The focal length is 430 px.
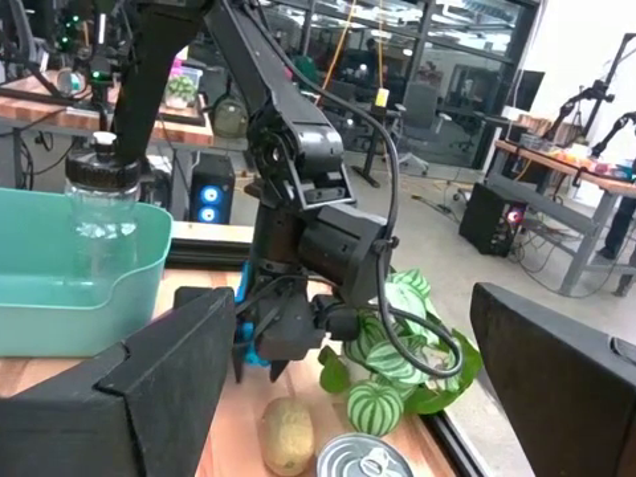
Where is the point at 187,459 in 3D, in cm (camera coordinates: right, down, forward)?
(-2.4, 4.0, 7.8)

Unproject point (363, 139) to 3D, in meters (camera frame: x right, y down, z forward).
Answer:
(0.528, -1.140, 4.977)

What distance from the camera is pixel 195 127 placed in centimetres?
160.0

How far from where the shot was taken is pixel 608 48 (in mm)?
3969

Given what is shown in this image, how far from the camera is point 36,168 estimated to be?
170.7 cm

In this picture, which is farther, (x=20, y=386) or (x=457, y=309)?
(x=457, y=309)

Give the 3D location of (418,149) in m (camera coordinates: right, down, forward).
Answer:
(1.188, -1.062, 5.106)

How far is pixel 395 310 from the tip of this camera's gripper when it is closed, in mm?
313

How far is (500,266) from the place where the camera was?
319.9 centimetres

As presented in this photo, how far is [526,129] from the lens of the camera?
11.361 feet

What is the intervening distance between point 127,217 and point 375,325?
12.42 inches

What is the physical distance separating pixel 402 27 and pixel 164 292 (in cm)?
470.8

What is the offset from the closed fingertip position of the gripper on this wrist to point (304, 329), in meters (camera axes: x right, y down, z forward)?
(-0.024, 0.065, 0.288)

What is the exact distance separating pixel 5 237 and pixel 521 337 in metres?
0.616

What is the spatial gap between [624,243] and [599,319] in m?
0.961

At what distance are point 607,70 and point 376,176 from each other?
7.844 feet

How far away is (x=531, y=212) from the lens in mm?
3383

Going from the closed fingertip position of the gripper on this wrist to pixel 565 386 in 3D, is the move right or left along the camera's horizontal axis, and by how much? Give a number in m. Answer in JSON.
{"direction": "right", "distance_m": 0.031}

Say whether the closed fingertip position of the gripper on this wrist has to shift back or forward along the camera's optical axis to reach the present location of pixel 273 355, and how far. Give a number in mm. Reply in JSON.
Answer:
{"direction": "forward", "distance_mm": 294}

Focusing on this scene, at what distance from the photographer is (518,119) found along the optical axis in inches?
135.88

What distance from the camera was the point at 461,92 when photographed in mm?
5002

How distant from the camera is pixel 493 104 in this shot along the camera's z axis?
507.6 cm

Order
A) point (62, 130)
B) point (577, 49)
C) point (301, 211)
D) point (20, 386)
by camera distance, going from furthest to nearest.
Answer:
point (577, 49) → point (62, 130) → point (20, 386) → point (301, 211)

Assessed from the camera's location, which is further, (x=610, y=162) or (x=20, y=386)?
(x=610, y=162)

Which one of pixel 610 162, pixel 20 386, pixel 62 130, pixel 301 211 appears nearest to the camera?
pixel 301 211

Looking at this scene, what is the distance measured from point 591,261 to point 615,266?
0.155 m

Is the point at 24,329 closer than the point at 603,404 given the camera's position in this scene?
No
